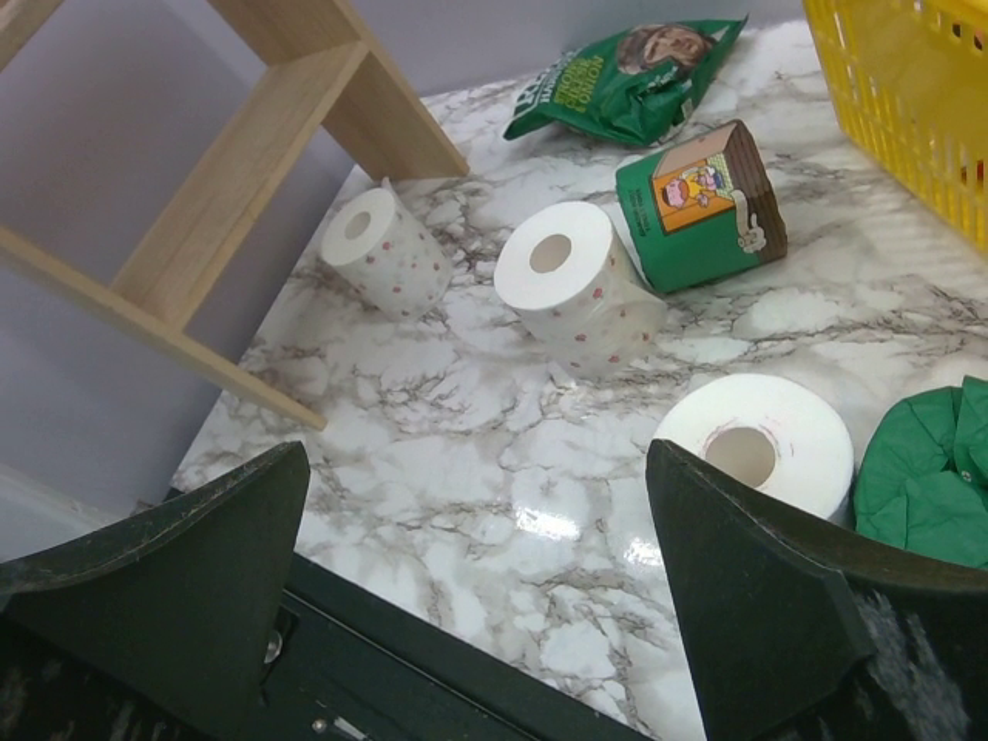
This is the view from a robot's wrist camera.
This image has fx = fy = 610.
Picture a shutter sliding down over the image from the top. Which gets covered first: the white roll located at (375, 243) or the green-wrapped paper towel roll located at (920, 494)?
the white roll
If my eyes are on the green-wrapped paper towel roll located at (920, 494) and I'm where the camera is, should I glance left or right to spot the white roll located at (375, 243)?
left
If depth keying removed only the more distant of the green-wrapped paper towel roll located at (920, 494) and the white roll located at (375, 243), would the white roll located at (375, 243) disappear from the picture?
yes
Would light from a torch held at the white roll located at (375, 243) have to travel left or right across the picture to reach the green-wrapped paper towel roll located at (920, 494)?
right
